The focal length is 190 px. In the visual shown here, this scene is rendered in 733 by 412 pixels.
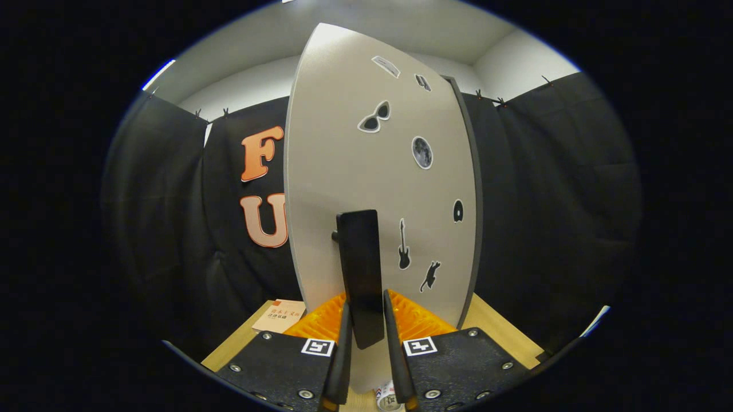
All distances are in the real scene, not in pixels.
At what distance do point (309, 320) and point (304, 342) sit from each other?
3.1 centimetres

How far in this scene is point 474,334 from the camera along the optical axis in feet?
0.21

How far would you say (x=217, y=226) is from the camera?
2.573 ft

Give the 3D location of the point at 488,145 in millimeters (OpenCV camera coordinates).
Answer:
(680, -459, 871)

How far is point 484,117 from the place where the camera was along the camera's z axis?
85.4 cm

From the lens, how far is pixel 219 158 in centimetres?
78.9

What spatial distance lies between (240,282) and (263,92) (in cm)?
134.1

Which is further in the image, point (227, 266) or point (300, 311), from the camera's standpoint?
point (227, 266)

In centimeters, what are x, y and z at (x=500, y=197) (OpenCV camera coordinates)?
(73.5, -10.4, 88.2)

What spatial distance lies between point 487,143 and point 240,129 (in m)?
1.45

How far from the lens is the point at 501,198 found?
0.88m

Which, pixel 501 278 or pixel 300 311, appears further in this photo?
pixel 501 278

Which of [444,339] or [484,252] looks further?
[484,252]

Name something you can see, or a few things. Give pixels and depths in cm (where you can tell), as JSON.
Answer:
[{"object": "light wooden table", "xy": [492, 329], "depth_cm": 44.5}, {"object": "grey shoe cabinet door", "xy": [355, 171]}, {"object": "black door handle", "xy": [361, 274]}, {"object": "small book", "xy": [279, 316], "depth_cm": 55.8}]

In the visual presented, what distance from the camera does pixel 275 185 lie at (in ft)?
2.59

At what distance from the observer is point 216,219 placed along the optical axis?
0.79 m

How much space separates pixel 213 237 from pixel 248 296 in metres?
0.43

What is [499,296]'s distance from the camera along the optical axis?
0.90 metres
